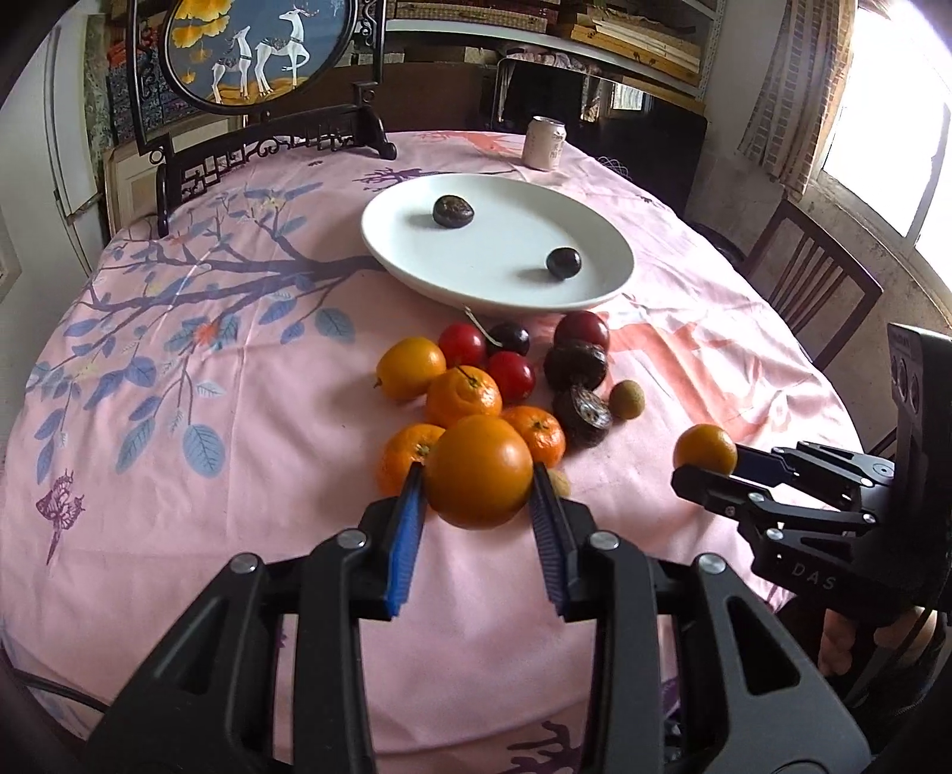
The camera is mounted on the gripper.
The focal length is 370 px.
[request] If something moved straight from the lens to each object at the same pace, which trip, to the orange near (477, 474) or the dark wrinkled fruit near (451, 211), would be slower?
[reply] the dark wrinkled fruit
[request] To hold on to the black carved stand near (298, 127) for as long as possible while panning, which way should the camera go, right or left?
[reply] left
